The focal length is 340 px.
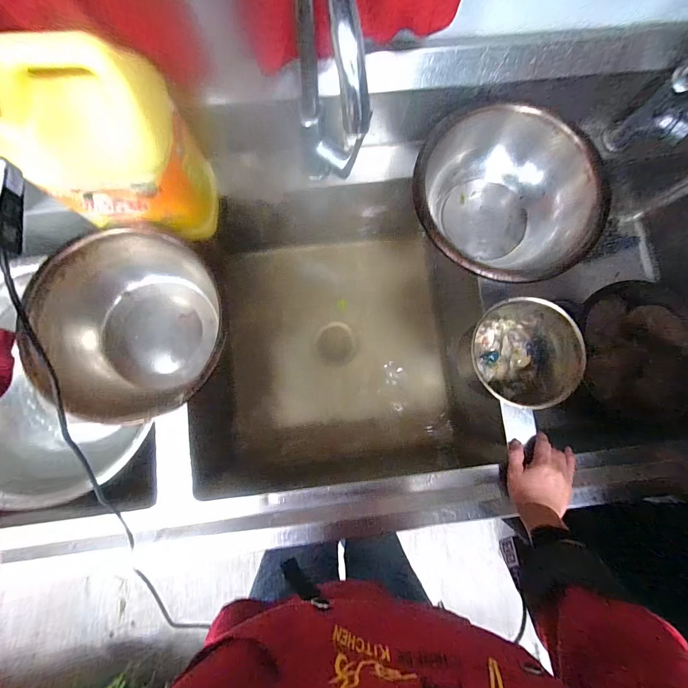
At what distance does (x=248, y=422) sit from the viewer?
78.2 cm

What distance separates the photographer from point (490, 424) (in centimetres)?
61.3

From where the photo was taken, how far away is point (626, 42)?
510mm

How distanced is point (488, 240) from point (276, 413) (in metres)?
0.575

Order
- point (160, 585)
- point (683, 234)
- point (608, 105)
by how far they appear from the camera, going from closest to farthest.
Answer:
point (160, 585)
point (608, 105)
point (683, 234)

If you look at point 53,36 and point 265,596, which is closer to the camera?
point 53,36

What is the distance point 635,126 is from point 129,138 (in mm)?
794

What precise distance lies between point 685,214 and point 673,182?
0.265ft

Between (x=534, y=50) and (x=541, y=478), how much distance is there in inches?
24.71

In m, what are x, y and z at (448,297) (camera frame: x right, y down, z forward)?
(0.248, -0.110, 0.810)

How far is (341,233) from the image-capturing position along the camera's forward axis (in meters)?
0.787

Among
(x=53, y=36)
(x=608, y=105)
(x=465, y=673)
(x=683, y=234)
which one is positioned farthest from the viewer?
(x=683, y=234)

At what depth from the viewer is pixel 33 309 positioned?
484 millimetres

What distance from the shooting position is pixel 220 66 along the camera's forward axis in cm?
46.6

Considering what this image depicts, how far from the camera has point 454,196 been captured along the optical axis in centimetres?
61.4

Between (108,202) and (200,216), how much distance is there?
0.411 ft

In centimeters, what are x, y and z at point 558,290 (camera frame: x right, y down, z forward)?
(64.4, -16.1, 102.5)

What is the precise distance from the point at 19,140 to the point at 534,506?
795 mm

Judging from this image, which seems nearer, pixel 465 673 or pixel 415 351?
pixel 465 673

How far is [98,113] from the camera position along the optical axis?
35.8 centimetres

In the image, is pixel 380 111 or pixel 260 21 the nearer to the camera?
pixel 260 21

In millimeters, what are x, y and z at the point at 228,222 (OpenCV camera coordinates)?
(-229, -243, 682)

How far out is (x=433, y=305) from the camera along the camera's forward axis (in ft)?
2.686
